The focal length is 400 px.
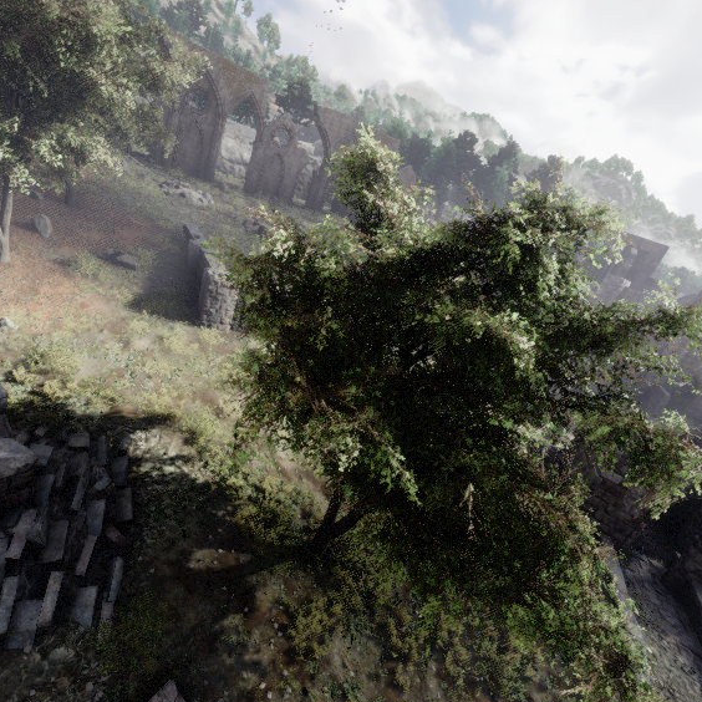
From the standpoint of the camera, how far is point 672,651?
41.3ft

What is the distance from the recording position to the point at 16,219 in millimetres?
17153

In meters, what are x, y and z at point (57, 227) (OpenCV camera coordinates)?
(-13.86, -5.84, 18.25)

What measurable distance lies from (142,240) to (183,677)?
20118 millimetres

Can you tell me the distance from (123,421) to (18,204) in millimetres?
14394

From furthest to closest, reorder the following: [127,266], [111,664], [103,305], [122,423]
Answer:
[127,266]
[103,305]
[122,423]
[111,664]

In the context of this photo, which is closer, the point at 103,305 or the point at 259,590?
the point at 259,590

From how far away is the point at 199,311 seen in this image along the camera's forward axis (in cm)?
1741

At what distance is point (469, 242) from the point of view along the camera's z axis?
579 centimetres

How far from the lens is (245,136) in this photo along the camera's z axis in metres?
51.1

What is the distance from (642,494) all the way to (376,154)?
620 inches

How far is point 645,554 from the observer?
17.3 meters

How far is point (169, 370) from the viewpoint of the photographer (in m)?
14.1

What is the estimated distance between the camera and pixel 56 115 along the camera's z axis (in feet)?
41.9

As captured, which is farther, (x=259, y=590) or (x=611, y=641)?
(x=259, y=590)

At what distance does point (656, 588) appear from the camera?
50.0 ft

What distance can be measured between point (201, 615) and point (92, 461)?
4.59m

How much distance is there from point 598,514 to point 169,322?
18847mm

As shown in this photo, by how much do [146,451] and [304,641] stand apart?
20.8ft

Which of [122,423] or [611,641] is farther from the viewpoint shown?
[122,423]

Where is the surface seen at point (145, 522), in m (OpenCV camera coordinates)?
(-4.88, 4.03, 9.11)

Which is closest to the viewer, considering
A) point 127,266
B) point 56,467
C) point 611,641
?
point 611,641

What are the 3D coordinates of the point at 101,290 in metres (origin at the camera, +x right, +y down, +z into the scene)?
(-10.27, -2.48, 15.91)
